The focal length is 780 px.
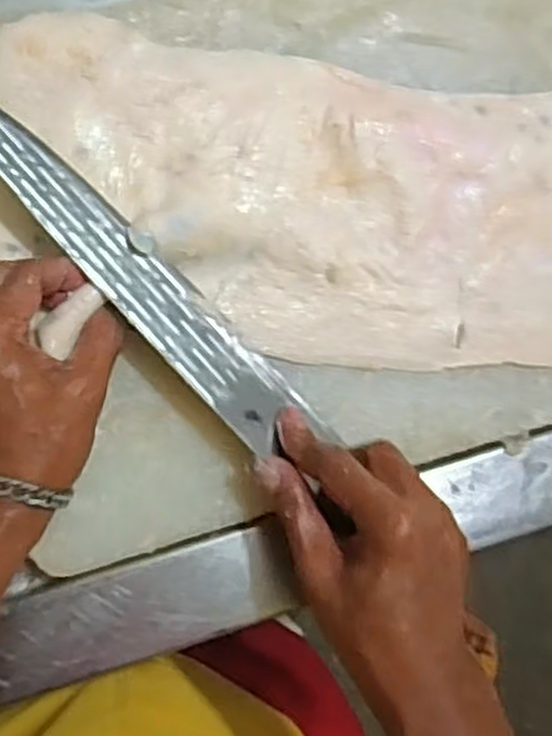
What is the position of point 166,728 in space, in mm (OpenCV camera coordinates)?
(-70, 218, 493)

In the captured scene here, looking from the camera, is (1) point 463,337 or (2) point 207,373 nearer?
(2) point 207,373

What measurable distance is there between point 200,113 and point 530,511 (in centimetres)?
29.4

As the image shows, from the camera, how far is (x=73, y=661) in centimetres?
41.2

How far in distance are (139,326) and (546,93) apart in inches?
11.05

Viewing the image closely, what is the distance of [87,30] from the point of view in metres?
0.409

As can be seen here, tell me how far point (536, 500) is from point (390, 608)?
150mm

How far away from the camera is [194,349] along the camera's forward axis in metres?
0.401

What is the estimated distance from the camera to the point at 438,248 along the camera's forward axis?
448 millimetres

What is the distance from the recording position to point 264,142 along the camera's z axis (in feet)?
1.389

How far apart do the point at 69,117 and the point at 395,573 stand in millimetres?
283

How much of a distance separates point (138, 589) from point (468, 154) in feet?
0.998

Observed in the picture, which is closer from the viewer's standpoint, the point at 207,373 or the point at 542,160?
the point at 207,373

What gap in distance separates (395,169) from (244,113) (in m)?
0.091

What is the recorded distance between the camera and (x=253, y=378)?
41.3 cm

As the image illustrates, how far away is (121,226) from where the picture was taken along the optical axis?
1.290 ft

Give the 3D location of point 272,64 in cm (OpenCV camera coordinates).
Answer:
(-0.3, -17.3, 42.7)

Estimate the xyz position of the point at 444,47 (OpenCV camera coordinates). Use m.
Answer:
(0.098, -0.192, 0.455)

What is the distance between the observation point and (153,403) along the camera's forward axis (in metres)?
0.419

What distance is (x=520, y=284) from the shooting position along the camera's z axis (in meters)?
0.457
